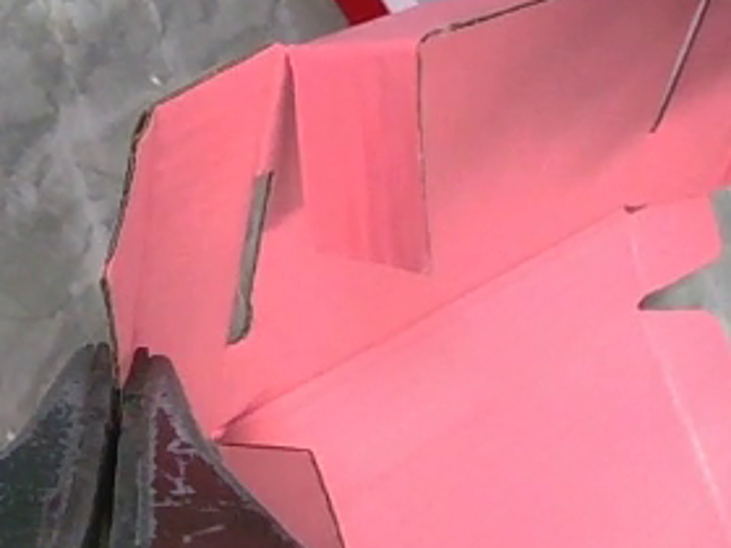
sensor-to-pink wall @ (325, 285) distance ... 8.0 inches.
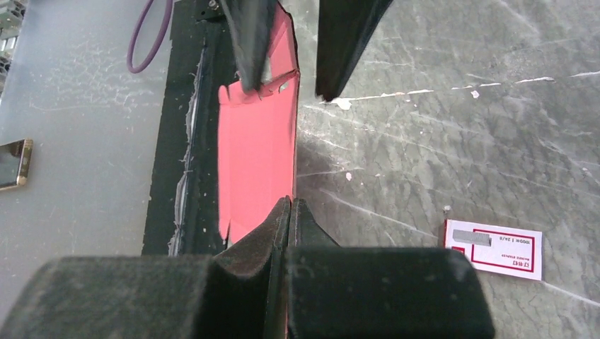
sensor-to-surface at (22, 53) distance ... 22.3 inches.
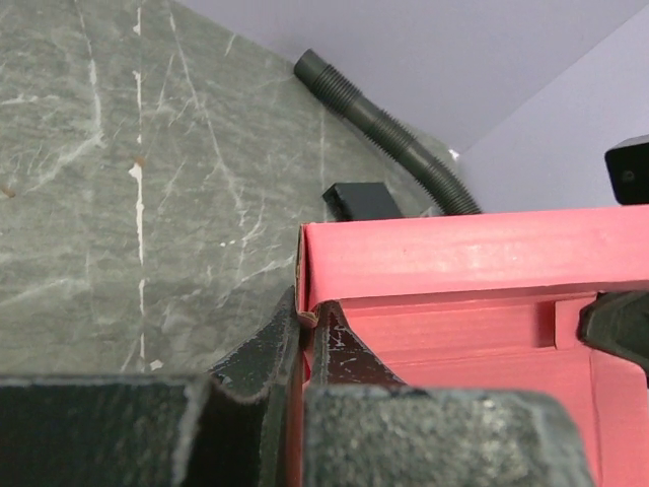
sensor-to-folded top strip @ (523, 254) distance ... 4.2 inches.
